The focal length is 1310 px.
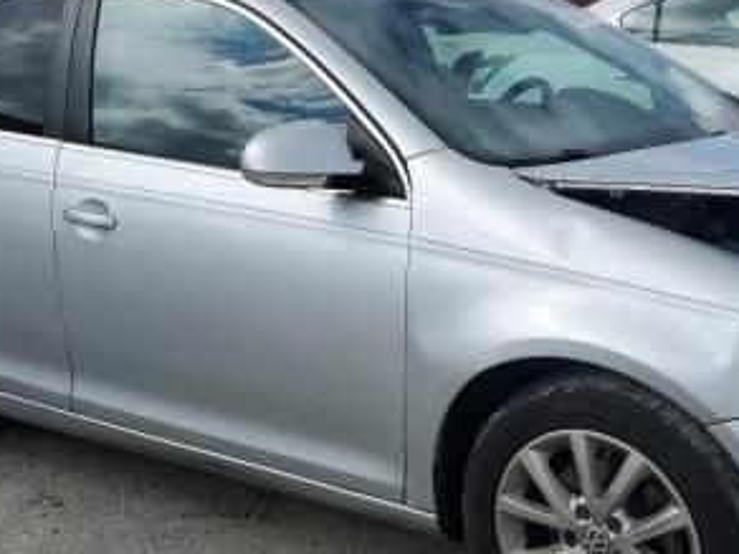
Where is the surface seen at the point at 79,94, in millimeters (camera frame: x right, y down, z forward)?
(-786, -495, 3642)

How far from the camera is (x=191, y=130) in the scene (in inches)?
134

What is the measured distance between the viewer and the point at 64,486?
4095 mm

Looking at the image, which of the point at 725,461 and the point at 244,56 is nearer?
the point at 725,461

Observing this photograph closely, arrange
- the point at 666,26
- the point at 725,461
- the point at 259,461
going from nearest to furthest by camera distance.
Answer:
the point at 725,461
the point at 259,461
the point at 666,26

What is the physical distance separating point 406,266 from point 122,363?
0.99 meters

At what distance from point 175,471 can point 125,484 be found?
162mm

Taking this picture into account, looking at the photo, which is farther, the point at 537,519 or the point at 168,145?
the point at 168,145

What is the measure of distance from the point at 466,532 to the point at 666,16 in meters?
4.99

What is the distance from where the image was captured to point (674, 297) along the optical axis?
257cm

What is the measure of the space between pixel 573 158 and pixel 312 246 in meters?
0.67

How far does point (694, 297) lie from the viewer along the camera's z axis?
2.55 metres

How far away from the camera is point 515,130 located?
10.5ft

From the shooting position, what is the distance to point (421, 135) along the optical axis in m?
3.02

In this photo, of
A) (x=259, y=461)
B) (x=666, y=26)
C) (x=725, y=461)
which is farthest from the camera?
(x=666, y=26)

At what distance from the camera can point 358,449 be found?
3091mm

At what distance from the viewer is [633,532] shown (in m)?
2.65

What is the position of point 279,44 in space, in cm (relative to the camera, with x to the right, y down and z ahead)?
(-22, -58, 329)

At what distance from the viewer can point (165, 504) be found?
391 cm

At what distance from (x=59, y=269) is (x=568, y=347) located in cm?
156

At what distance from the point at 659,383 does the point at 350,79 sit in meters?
1.09

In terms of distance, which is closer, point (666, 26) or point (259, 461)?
point (259, 461)

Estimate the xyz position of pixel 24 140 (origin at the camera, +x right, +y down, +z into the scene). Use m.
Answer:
(-0.96, -0.38, 3.73)
